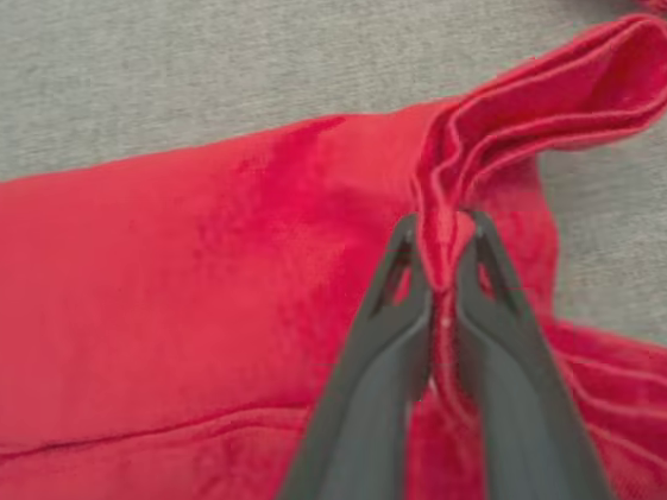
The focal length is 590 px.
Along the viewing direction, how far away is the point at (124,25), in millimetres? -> That's 203 millimetres.
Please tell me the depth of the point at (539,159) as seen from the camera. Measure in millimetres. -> 160 millimetres, roughly.
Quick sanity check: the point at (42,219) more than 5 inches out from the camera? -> Yes
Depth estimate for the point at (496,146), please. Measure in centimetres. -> Depth: 12.2 centimetres.
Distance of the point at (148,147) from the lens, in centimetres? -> Depth: 18.4 centimetres.
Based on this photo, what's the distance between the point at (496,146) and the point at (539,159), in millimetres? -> Straight line: 45 millimetres.
